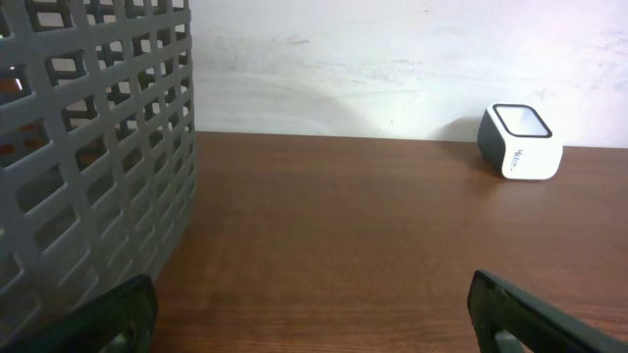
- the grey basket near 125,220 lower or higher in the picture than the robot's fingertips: higher
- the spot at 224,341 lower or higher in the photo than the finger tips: lower
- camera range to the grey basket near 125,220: 21.3 cm
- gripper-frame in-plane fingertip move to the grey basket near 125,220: 12.7 cm to the left, 4.8 cm down
